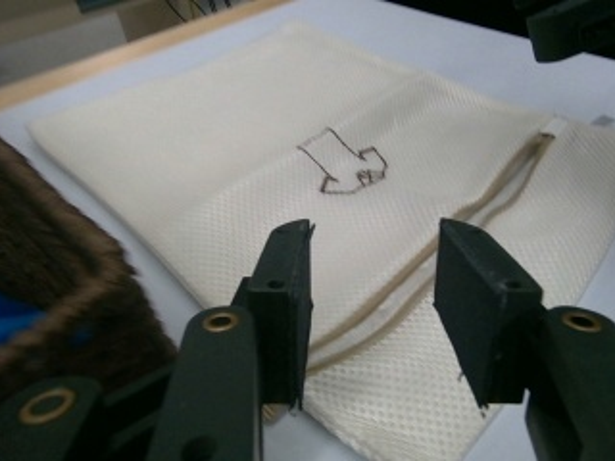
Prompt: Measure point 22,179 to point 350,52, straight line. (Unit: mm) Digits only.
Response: 373

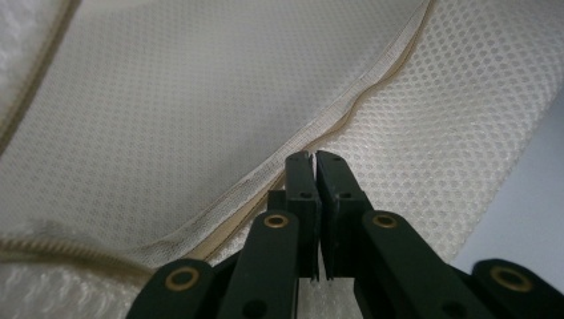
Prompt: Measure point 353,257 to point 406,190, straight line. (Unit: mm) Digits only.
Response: 48

